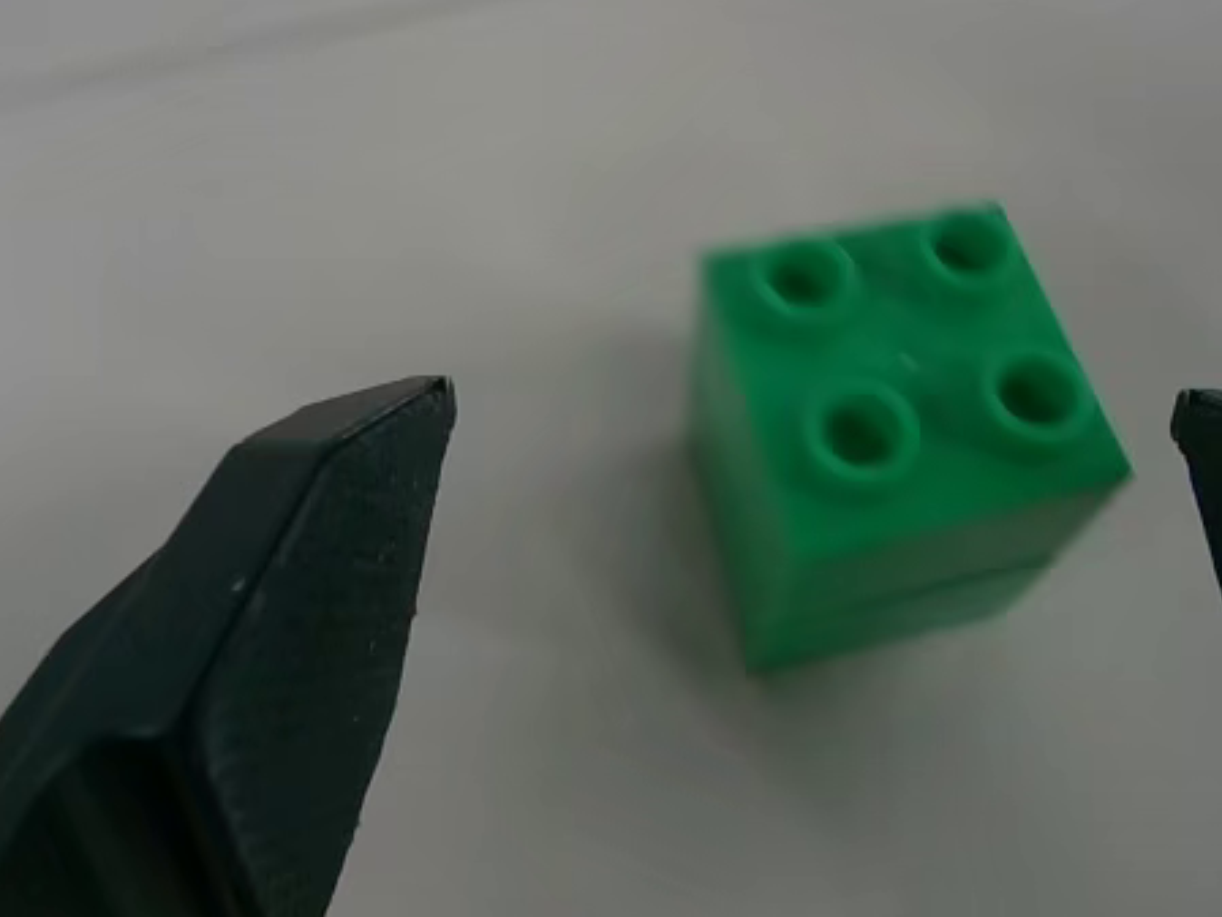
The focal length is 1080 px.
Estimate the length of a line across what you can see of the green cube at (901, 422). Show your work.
True size: about 4.3 cm
Opposite edges: (853, 229), (952, 622)
Size in pixels = sqrt((952 - 853)^2 + (622 - 229)^2) = 405 px
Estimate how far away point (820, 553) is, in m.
0.093
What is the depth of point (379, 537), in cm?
8.0
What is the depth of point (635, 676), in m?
0.114
